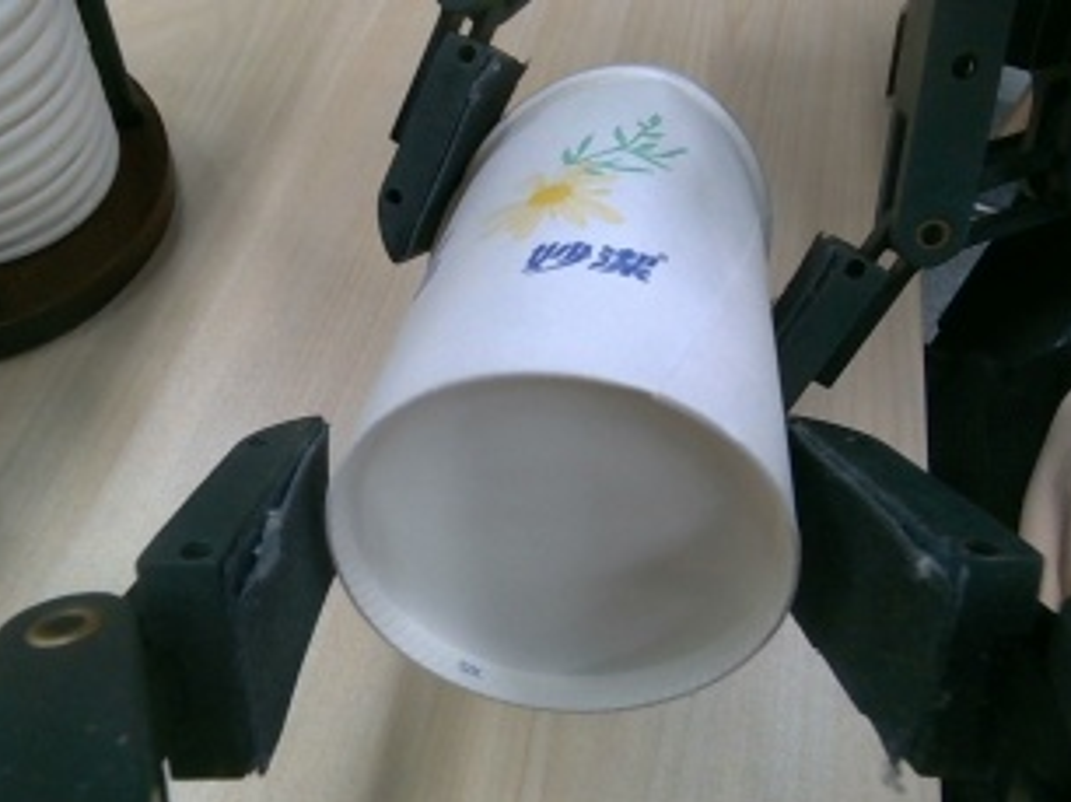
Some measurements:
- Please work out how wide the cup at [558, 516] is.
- Best guess: 47 mm.
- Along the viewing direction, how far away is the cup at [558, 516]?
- Roughly 85 mm from the viewpoint.
